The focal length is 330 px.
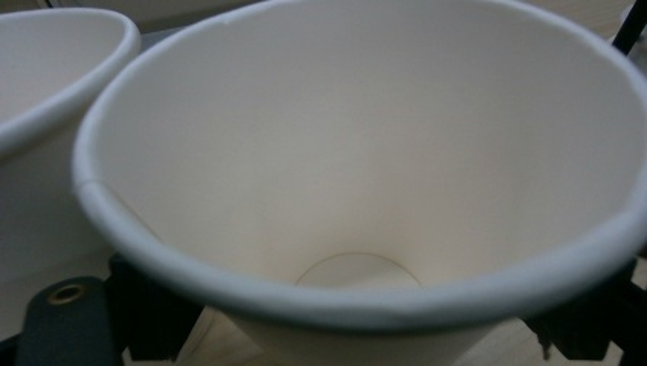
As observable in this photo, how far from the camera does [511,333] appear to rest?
0.127 m

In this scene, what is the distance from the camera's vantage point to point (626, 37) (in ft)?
0.407

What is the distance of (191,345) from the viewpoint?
0.432 ft

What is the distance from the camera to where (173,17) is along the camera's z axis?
4.560 feet

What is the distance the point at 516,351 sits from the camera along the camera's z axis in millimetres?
122

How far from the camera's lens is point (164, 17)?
1377mm
